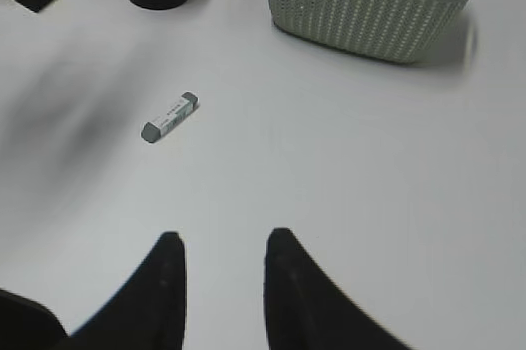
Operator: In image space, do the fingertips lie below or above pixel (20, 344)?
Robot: above
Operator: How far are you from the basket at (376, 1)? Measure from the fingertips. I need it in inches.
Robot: 16.2
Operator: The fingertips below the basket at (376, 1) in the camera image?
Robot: yes
